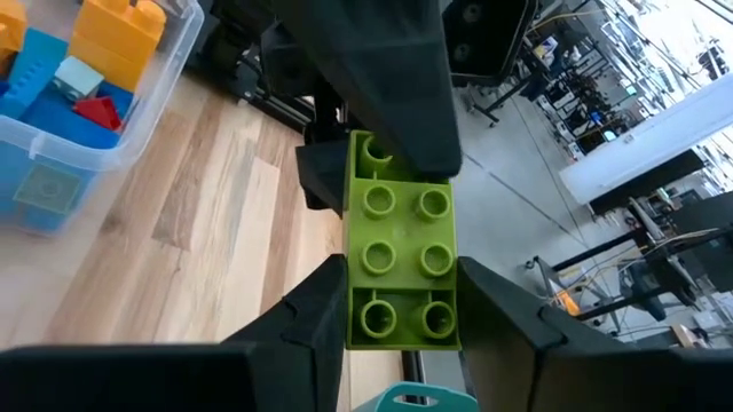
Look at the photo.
[request] distance from camera to point (x=649, y=123)?
[reply] Looks like 4.78 m.
[request] distance from point (x=664, y=96) to point (x=116, y=184)?
[reply] The distance is about 6.44 m.
[request] Tell me the distance between the camera and point (x=649, y=286).
[reply] It's roughly 3.00 m from the lens.
[request] What's the camera depth reading for point (x=389, y=307)?
[reply] Somewhere near 0.10 m.
[request] Can you tell how far point (x=664, y=96) is from the camera?
[reply] Around 4.96 m.
[request] I'd like to know which is nearer the camera: point (x=116, y=184) or point (x=696, y=245).
[reply] I'd say point (x=116, y=184).
[request] distance from camera to point (x=48, y=284)?
[reply] 0.30 m or so.
